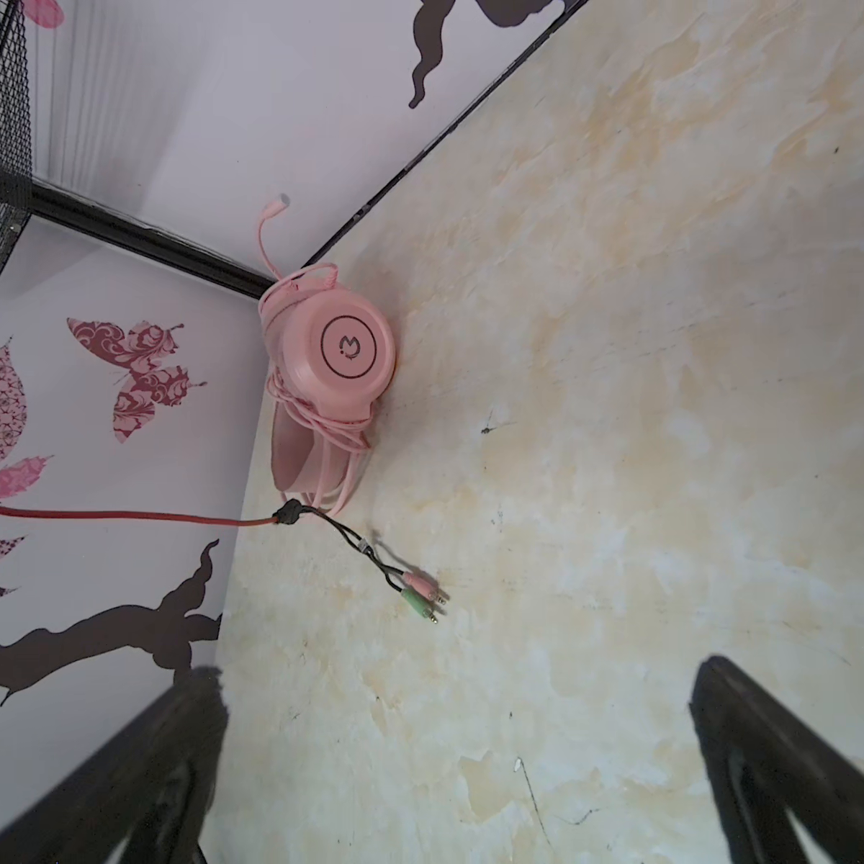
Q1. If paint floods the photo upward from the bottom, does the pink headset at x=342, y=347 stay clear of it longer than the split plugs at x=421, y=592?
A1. yes

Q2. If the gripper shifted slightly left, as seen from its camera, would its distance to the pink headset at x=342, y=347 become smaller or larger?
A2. smaller

